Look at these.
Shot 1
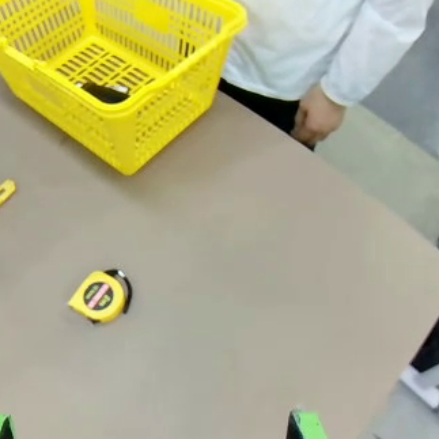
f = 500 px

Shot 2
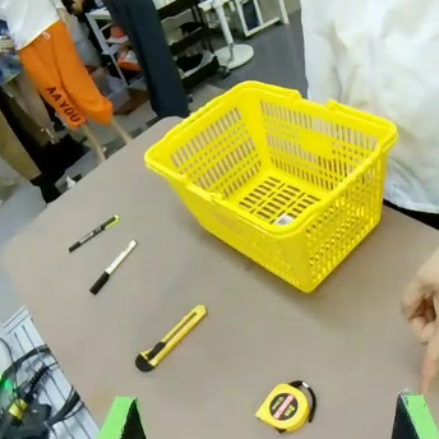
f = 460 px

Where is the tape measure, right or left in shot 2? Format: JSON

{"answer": "right"}

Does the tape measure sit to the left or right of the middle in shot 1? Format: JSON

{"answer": "left"}

